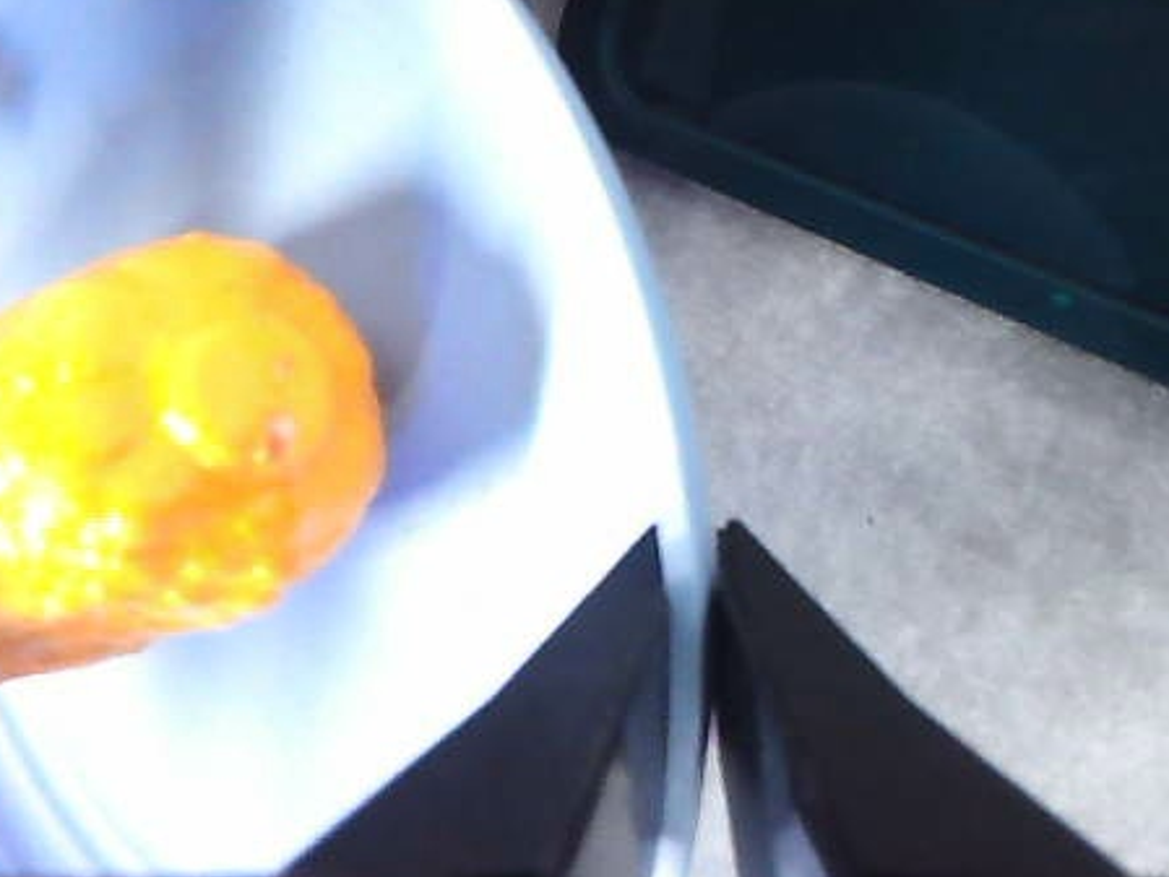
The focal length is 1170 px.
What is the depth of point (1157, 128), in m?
0.211
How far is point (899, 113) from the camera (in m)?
0.234
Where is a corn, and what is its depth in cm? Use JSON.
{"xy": [97, 461], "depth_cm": 11.3}
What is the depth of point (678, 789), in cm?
10.2
